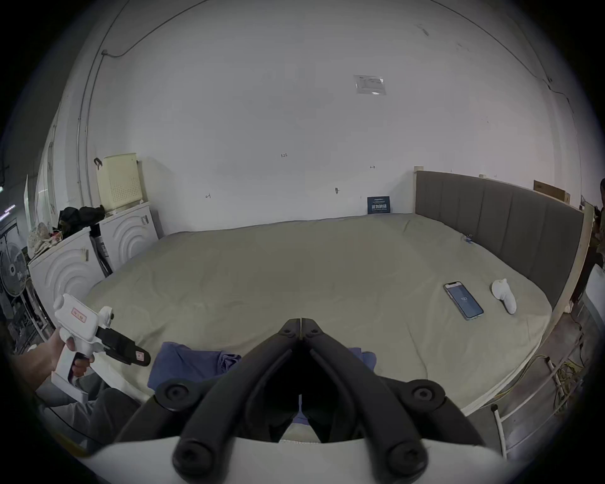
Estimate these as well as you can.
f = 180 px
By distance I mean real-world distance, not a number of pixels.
From point (375, 269) to point (340, 175) it is 82.8 cm.
From where the picture was taken, point (305, 284) is about 53.0 cm away.
In this image, the depth of point (340, 175) is roughly 117.3 cm.
Looking at point (297, 152) and point (430, 248), what sits nearer the lens is point (430, 248).
From the lens, point (375, 269) is about 55.9 cm away.
